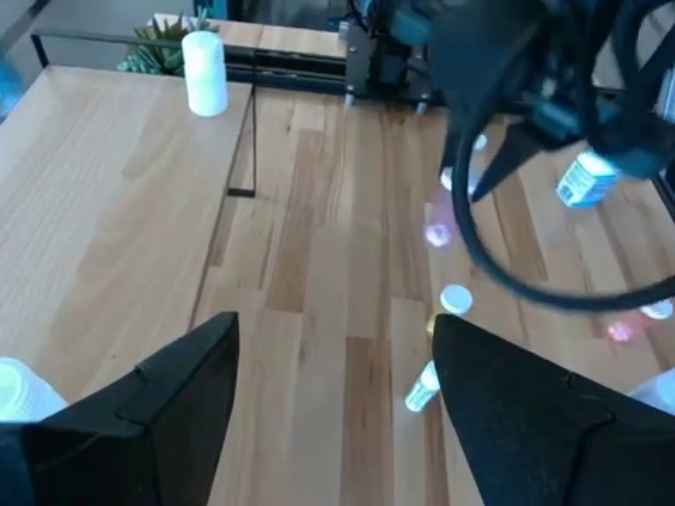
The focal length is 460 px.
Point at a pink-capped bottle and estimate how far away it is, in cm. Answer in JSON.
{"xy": [630, 322], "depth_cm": 43.8}
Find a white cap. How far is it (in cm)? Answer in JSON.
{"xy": [456, 297], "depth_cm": 40.2}
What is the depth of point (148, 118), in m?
0.384
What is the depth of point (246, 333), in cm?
43.6
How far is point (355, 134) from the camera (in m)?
0.627
